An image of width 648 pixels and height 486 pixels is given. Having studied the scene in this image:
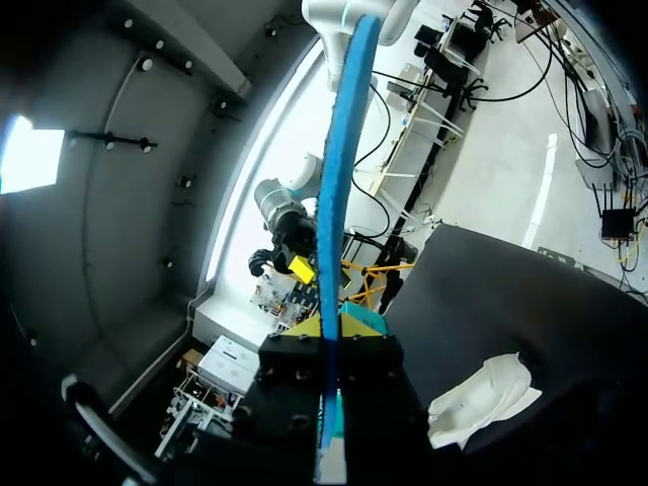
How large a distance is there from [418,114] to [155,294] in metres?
5.20

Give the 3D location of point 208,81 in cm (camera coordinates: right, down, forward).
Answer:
(-155.4, -194.6, 181.0)

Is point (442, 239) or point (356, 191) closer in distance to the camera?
point (442, 239)

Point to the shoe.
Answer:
(486, 400)

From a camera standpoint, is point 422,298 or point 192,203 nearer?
point 422,298

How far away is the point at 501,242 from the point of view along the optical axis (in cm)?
34.5

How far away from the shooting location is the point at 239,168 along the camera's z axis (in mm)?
2715

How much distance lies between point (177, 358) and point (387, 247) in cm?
385.7

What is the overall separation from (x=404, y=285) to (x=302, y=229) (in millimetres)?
486

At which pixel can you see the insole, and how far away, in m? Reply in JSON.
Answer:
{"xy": [334, 222], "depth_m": 0.072}

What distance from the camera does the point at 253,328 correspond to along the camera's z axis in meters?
3.39

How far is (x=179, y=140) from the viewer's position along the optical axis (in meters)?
2.09

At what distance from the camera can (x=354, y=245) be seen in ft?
10.71

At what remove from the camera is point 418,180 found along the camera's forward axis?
3057mm

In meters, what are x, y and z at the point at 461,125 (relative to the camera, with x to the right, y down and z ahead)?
(1.877, -1.607, 2.361)

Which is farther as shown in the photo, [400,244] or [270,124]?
[270,124]

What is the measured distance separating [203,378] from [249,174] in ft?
10.44

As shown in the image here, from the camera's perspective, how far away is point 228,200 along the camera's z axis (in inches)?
111.06

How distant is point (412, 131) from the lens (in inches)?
112.84
